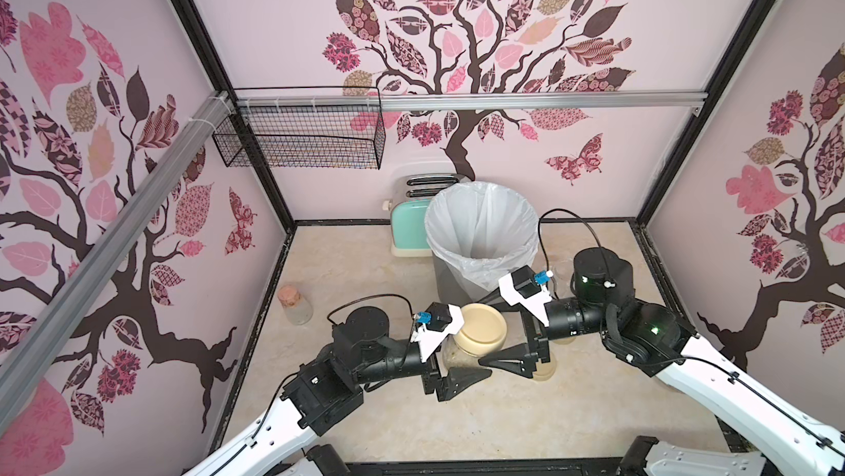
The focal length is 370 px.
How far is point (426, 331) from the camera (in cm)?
51.2
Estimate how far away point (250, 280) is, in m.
1.04
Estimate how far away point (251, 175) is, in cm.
106.3
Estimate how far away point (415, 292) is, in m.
1.06
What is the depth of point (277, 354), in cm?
93.9
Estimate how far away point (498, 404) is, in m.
0.87
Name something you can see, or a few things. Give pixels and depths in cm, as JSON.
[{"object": "small jar pink lid", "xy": [296, 306], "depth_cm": 93.8}, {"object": "mint green toaster", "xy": [408, 212], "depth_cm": 102.5}]
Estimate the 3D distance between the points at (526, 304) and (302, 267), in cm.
82.9
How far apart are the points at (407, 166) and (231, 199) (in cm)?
48.0
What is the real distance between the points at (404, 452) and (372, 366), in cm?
37.6
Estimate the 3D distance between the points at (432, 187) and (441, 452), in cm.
67.3
